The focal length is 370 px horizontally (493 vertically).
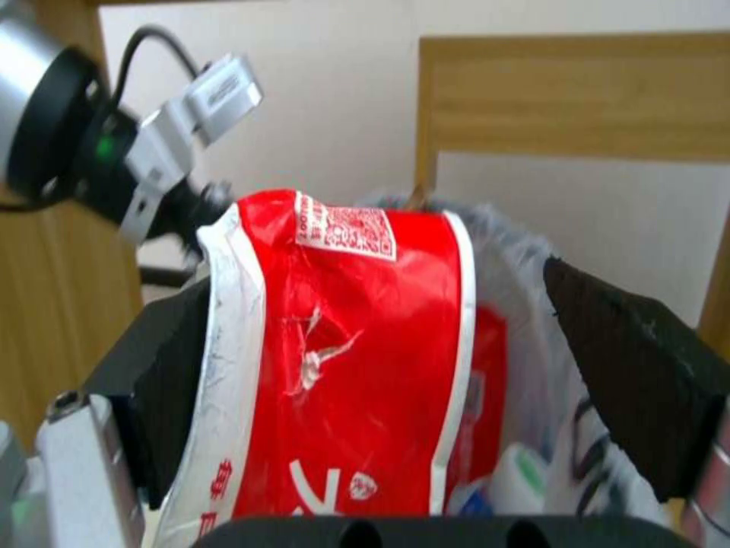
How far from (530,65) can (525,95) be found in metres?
0.02

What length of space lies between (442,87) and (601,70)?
0.16m

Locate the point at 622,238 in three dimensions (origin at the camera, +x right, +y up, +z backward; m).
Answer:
(0.573, 0.055, -0.819)

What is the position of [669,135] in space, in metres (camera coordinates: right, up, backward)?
(0.303, 0.101, -0.365)

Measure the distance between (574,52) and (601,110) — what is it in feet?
0.17

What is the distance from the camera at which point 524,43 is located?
1.230 ft

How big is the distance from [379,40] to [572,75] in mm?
540

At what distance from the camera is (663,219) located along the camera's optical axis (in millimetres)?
792

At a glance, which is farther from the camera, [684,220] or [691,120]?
[684,220]

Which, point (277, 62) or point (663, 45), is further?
point (277, 62)

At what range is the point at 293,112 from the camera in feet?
2.97

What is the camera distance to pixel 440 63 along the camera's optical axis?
395 mm

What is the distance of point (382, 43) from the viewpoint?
822 mm

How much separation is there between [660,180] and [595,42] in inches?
22.68

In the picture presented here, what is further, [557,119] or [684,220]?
[684,220]

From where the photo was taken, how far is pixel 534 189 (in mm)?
836

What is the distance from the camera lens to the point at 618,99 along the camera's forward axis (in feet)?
1.20

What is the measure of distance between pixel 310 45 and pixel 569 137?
2.131 feet

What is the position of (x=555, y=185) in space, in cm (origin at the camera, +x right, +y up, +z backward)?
(42.4, 14.5, -82.3)

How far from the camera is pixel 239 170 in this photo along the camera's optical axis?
0.98 m

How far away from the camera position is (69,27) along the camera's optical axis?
0.62 meters
